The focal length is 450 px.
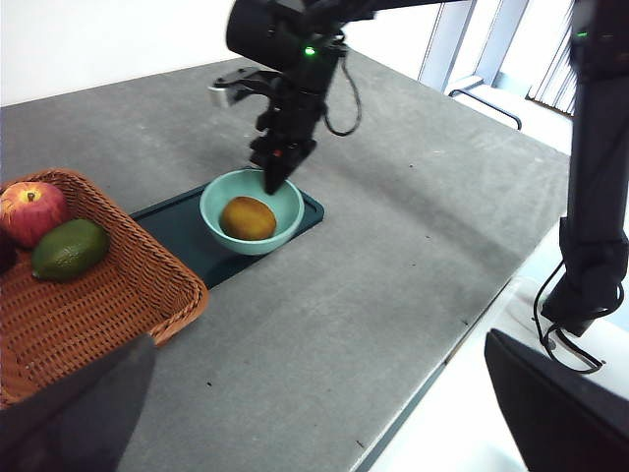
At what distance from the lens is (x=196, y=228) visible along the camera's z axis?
23.81 inches

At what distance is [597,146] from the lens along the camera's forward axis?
1.540 ft

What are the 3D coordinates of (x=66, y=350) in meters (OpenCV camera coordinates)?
(-0.249, 0.111, 0.437)

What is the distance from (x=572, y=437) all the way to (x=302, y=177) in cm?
67.4

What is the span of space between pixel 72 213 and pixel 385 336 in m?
0.41

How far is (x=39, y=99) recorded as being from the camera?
77.7cm

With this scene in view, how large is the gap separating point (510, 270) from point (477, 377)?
0.695ft

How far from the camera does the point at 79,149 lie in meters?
0.69

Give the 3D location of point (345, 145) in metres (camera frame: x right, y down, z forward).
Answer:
(0.044, -0.174, 0.847)

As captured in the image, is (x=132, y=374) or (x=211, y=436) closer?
(x=132, y=374)

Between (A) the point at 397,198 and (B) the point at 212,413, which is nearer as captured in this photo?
(B) the point at 212,413

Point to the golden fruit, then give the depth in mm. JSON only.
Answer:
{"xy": [247, 217], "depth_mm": 567}

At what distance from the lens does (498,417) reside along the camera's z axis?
0.47 m

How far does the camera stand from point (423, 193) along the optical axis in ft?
2.53

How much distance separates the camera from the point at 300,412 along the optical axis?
44.1 centimetres

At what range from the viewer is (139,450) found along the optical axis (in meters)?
0.39

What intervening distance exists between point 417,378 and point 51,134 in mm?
657

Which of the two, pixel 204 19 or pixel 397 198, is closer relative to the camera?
pixel 397 198
